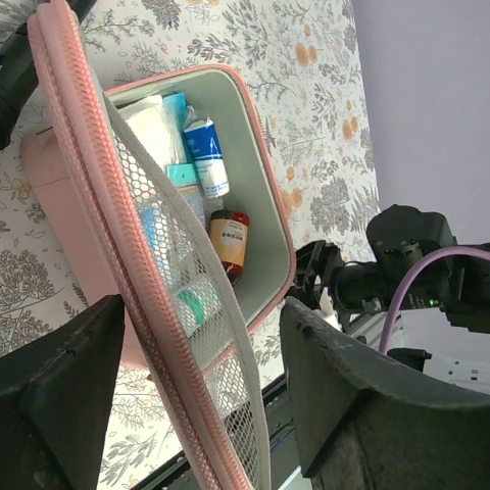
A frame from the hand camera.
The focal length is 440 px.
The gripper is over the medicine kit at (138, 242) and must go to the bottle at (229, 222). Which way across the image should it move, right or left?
Right.
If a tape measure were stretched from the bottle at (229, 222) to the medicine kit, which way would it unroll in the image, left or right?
Left.
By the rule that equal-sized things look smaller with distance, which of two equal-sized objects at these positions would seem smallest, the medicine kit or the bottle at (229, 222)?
The bottle.
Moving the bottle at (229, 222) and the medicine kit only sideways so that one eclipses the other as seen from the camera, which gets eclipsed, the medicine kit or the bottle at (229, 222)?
The bottle.
